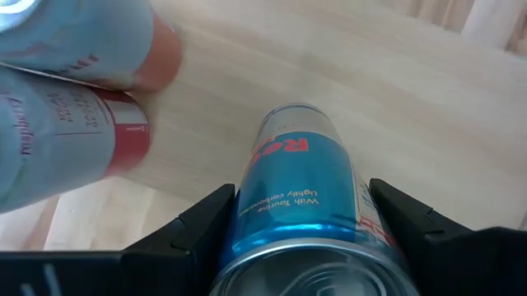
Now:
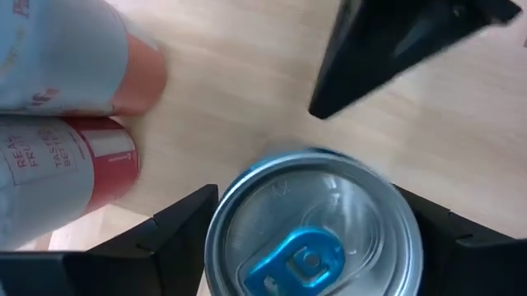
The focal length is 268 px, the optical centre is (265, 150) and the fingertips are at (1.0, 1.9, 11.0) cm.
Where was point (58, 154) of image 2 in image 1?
[88, 115]
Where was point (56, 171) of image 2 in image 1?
[86, 130]
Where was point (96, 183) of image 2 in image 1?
[116, 147]
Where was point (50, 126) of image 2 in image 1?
[80, 91]
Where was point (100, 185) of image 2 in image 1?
[119, 150]
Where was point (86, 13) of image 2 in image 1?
out of view
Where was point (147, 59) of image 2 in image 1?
[167, 40]
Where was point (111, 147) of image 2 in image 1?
[128, 117]
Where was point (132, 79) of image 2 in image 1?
[153, 56]
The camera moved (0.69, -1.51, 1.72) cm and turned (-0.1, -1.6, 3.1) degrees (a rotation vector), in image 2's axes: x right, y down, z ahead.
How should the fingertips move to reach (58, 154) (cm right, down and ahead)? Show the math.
Match in image 1: (88, 115)
Lens distortion: small
Without the rotation = (88, 115) rotated by (0.1, 1.6, -3.1) degrees = (97, 124)
Disparity in x = 97 - 58 = 39 px
Pixels from centre = 97 - 265 = -168 px
Depth = (focal length × move right - pixels from centre × move ahead) / disparity = (268 × 0.69 - (-168) × 1.72) / 39 = (184.92 - (-288.96)) / 39 = 473.88 / 39 = 12.2 cm
Right of the camera ≈ -9.6 cm
Down from the camera ≈ 0.2 cm
From the fingertips = (right, down, depth) - fingertips = (-9.6, 0.2, 12.2) - (1.0, 1.9, 11.0) = (-10.6, -1.7, 1.2) cm
Between the fingers? no
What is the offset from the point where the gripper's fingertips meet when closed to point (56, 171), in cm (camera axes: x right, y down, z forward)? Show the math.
Match in image 1: (86, 130)
Lens distortion: small
Without the rotation = (86, 130) rotated by (0.1, 1.6, -3.1) degrees = (96, 139)
Disparity in x = 96 - 56 = 40 px
Pixels from centre = 96 - 265 = -169 px
Depth = (focal length × move right - pixels from centre × move ahead) / disparity = (268 × 0.69 - (-169) × 1.72) / 40 = (184.92 - (-290.68)) / 40 = 475.6 / 40 = 11.9 cm
Right of the camera = (x - centre x) × depth / focal length = (56 - 265) × 11.9 / 268 = -9.3 cm
Down from the camera = (y - centre y) × depth / focal length = (171 - 150) × 11.9 / 268 = 0.9 cm
From the fingertips = (right, down, depth) - fingertips = (-9.3, 0.9, 11.9) - (1.0, 1.9, 11.0) = (-10.3, -1.0, 0.9) cm
Between the fingers? no
